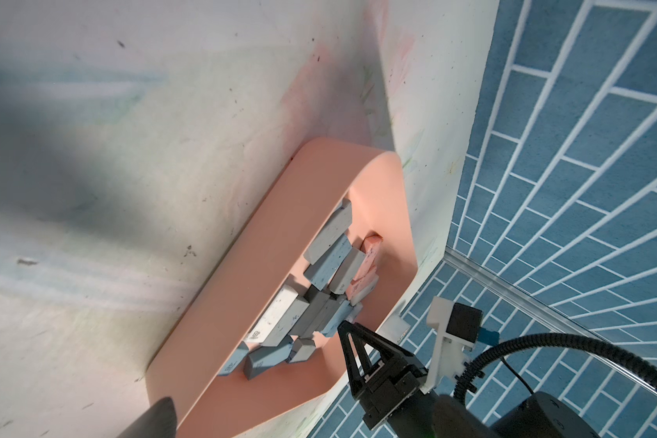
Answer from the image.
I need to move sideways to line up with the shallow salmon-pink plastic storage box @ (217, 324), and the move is 4.0 cm left.
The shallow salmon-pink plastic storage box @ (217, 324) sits 12.3 cm from the camera.
